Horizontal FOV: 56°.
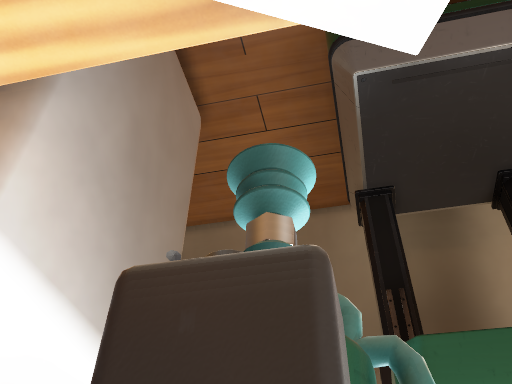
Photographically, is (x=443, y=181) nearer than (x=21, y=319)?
No

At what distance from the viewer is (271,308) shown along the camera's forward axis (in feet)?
0.200

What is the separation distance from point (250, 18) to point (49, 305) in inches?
16.22

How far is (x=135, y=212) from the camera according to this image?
84.0cm

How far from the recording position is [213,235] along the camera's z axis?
171.6cm

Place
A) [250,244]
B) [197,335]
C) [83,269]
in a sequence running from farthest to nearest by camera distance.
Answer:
[83,269]
[250,244]
[197,335]

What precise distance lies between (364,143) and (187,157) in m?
0.423

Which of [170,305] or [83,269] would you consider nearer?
[170,305]

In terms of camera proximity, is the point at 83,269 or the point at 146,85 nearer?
the point at 83,269

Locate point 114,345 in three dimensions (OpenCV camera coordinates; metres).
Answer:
(-0.018, 0.020, 0.062)

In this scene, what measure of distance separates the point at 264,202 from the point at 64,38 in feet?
1.188

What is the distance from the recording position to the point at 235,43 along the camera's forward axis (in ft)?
4.038

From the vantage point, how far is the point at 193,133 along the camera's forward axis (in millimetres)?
1253

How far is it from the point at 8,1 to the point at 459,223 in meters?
1.426

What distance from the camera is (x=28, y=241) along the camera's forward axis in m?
0.550

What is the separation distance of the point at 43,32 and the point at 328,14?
0.239 metres

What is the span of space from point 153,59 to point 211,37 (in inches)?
26.44

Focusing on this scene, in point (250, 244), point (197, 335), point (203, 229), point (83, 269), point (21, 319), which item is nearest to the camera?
point (197, 335)

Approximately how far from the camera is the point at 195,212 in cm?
171.5

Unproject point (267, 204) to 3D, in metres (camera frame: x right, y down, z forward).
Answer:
(0.003, 0.003, 0.120)

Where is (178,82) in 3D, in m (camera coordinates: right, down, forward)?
(-0.190, -0.269, 1.190)

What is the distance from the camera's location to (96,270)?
68.6 centimetres

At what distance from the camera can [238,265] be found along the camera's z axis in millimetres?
66
